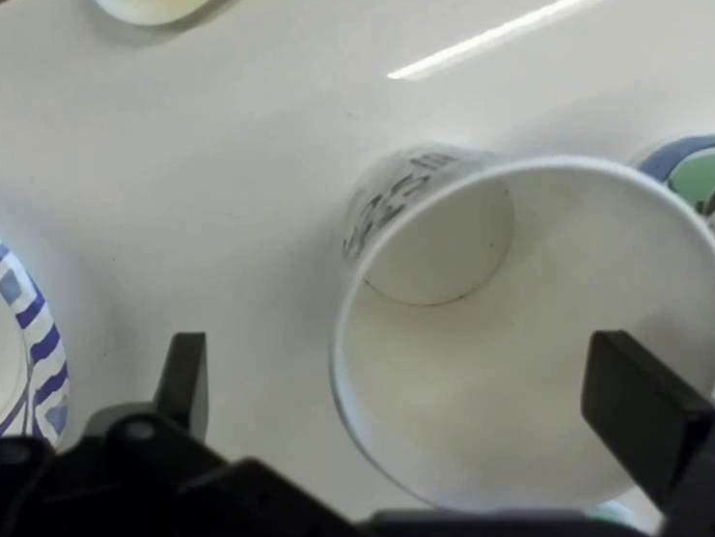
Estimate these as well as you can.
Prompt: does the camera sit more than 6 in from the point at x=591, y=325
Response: Yes.

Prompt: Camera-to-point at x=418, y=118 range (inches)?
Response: Approx. 10.0 in.

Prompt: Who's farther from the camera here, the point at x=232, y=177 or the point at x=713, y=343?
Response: The point at x=232, y=177.

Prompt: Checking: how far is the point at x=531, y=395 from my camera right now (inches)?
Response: Approx. 8.3 in.

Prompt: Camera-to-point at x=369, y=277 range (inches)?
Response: Approx. 10.6 in.

